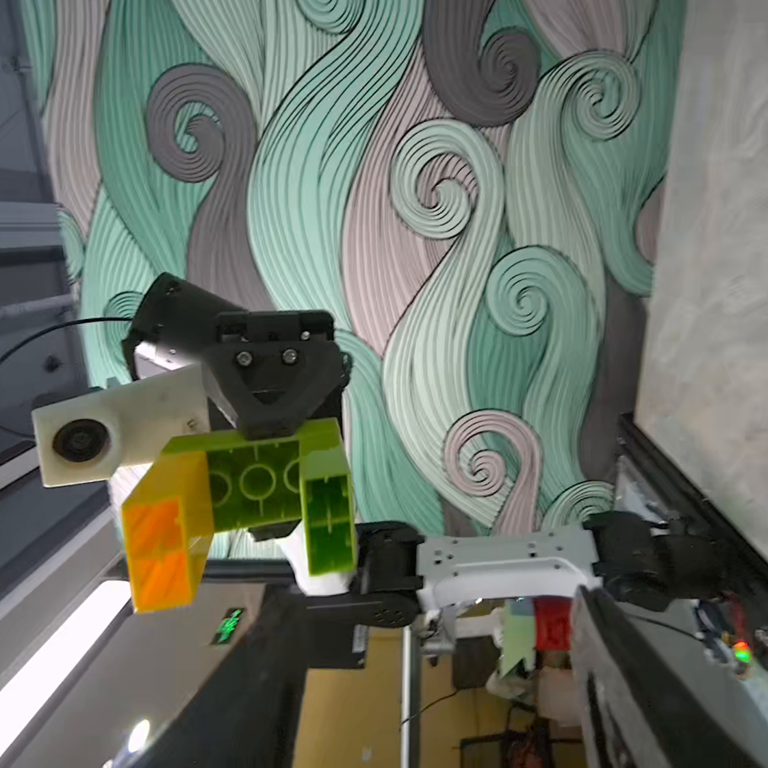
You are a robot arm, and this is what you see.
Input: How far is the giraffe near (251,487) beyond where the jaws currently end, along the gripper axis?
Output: Close to 0.065m.
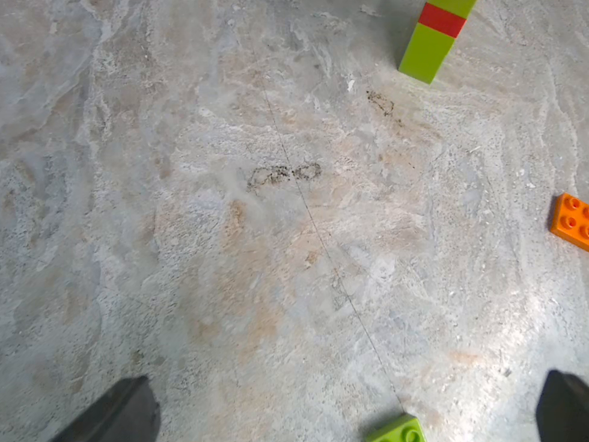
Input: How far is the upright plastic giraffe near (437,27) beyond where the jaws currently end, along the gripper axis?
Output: Close to 0.249m.
